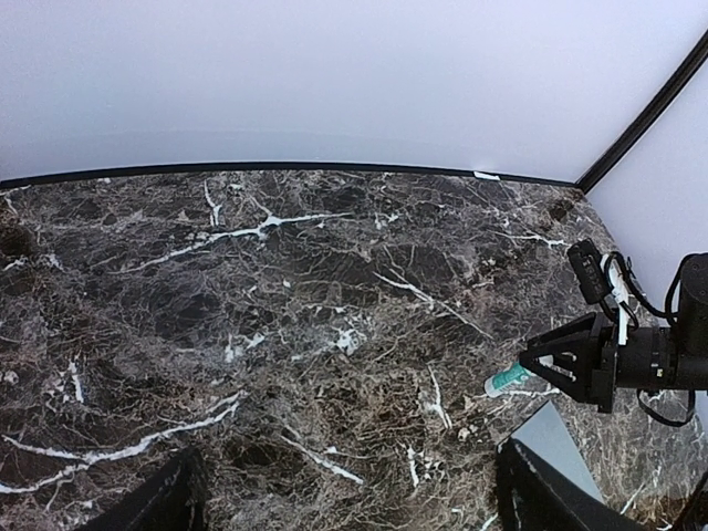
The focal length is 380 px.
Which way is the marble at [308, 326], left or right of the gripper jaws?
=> left
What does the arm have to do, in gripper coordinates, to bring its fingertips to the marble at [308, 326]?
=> left: 4.0 cm / down: 11.9 cm / forward: 25.6 cm
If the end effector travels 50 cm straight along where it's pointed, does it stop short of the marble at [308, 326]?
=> no
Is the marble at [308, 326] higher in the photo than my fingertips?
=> yes
